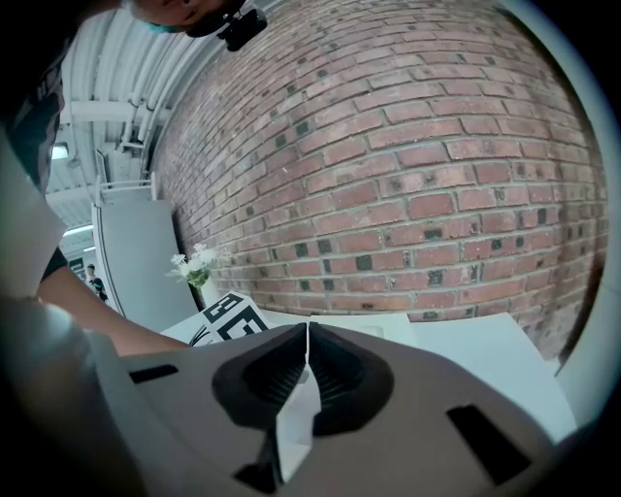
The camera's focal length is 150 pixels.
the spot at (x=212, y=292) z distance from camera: 49.4 cm
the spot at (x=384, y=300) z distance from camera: 35.7 cm
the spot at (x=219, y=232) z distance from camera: 62.7 cm
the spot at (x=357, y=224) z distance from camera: 35.2 cm
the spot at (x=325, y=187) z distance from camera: 36.6 cm
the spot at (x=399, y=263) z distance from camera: 32.4 cm
